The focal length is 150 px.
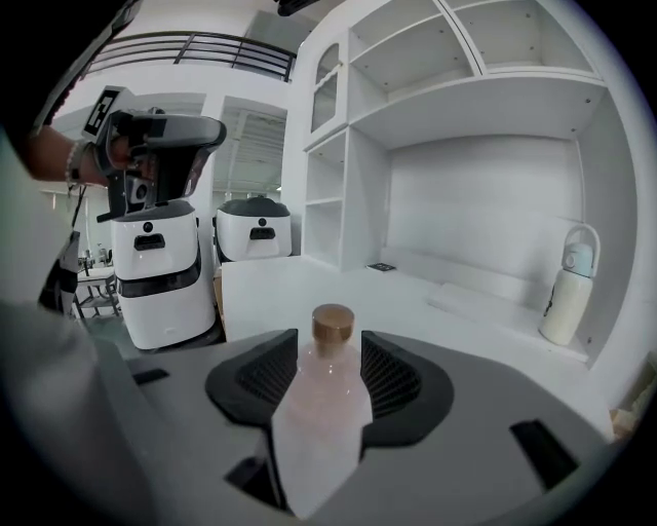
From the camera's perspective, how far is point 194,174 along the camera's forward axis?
0.142 meters

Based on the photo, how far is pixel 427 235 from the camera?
50.5 centimetres

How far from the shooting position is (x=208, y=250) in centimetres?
131.3

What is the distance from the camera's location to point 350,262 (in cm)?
55.3

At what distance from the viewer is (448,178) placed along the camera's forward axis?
41.3 cm

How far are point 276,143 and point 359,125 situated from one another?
3.013 m

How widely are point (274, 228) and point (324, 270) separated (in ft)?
2.061

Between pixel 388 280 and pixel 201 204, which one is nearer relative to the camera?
pixel 388 280

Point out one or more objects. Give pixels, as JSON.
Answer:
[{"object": "bottle", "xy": [333, 344]}]

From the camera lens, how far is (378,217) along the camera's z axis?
58.8 cm

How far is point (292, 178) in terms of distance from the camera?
53.50 inches

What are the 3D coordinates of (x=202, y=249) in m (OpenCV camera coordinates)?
(-1.178, -0.119, 1.223)

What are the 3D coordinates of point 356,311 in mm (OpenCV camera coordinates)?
(57, 101, 302)

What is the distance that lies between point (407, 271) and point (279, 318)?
0.494 meters

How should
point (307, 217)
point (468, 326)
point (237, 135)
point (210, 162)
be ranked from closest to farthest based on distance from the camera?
point (468, 326)
point (307, 217)
point (210, 162)
point (237, 135)

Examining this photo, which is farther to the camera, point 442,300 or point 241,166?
point 241,166

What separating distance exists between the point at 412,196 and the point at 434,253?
0.231 metres

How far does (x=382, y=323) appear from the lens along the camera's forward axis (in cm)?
26.6
